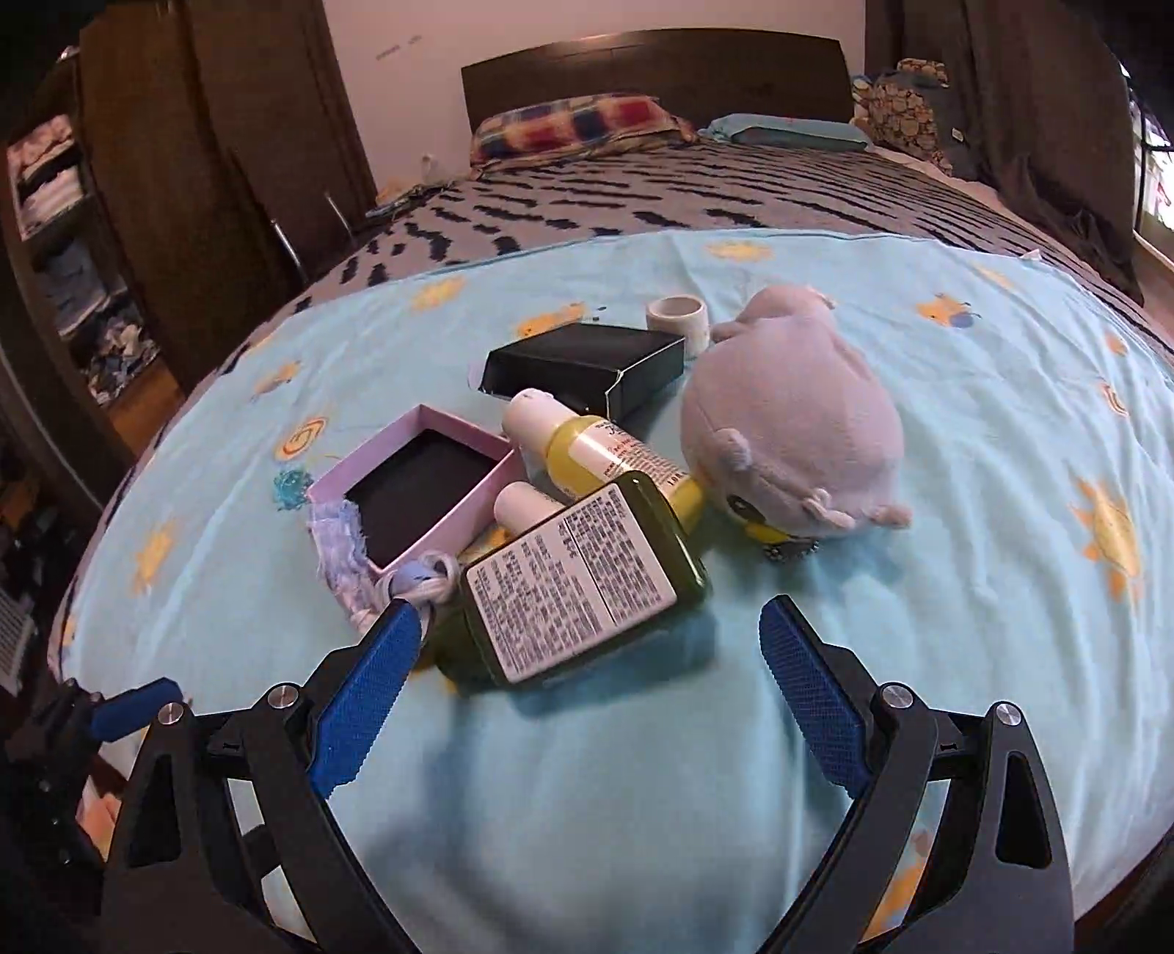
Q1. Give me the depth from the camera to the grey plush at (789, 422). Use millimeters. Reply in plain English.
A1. Looking through the camera, the grey plush at (789, 422) is about 108 mm away.

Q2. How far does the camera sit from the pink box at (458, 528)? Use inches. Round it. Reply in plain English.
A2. Seen from the camera, the pink box at (458, 528) lies at a depth of 6 in.

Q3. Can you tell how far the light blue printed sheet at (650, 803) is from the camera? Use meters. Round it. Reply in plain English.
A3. Measured from the camera, the light blue printed sheet at (650, 803) is 0.09 m away.

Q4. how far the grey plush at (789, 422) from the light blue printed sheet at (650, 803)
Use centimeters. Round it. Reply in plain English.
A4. The Euclidean distance from the grey plush at (789, 422) to the light blue printed sheet at (650, 803) measures 10 cm.

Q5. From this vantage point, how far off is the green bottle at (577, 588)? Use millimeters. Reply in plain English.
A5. The green bottle at (577, 588) is at a depth of 108 mm.

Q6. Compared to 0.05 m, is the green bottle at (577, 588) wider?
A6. No

